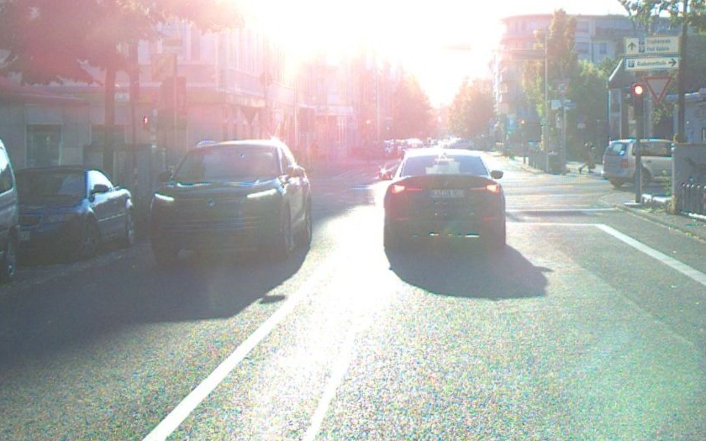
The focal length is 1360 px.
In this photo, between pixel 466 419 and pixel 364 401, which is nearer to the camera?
pixel 466 419

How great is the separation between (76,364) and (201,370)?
119 centimetres

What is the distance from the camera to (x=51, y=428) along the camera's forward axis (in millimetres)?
7615

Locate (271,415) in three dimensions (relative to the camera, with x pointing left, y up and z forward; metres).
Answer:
(0.44, -1.04, 7.80)

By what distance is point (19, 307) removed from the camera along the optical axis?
47.4 feet

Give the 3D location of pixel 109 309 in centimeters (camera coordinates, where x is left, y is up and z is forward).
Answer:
(237, -83, 1377)

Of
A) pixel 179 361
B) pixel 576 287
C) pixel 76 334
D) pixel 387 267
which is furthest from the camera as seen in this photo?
pixel 387 267

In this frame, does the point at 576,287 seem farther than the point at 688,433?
Yes

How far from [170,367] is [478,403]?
2.55 metres

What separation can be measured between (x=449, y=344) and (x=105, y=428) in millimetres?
3561

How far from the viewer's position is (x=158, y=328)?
12.0 meters

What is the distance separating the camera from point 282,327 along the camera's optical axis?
460 inches

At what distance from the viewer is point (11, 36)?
26894 mm

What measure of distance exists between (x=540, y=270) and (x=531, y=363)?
735 cm

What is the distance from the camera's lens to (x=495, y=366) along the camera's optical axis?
9.39 metres

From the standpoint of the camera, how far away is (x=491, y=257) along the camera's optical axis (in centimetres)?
1888

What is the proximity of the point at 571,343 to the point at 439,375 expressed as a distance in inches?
68.6

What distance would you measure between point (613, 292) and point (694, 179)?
15.4m

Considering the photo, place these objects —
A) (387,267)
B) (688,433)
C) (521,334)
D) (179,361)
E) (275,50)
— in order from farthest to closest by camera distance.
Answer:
1. (275,50)
2. (387,267)
3. (521,334)
4. (179,361)
5. (688,433)

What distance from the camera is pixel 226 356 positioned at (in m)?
10.1

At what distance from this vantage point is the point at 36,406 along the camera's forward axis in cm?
836

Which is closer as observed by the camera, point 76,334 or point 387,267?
point 76,334

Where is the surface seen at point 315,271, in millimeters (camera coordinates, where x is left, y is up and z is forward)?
(458, -611, 17187)
